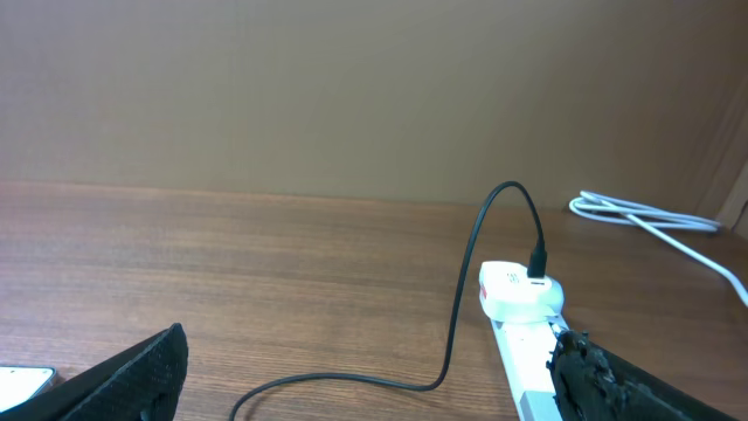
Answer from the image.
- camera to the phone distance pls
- 289 millimeters.
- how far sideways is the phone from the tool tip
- 266 millimeters to the left.
